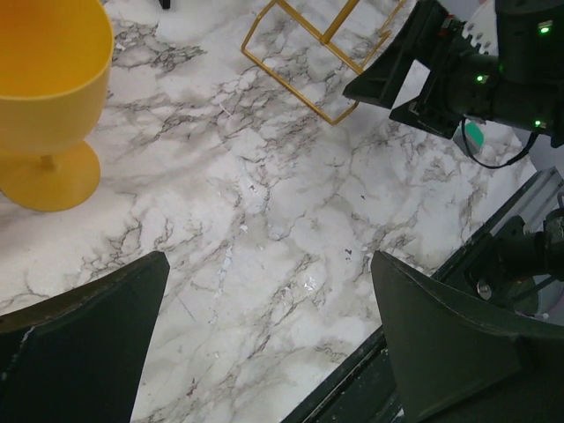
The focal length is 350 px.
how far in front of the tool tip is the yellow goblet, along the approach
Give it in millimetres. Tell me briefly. 121 millimetres ahead.
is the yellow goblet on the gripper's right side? nope
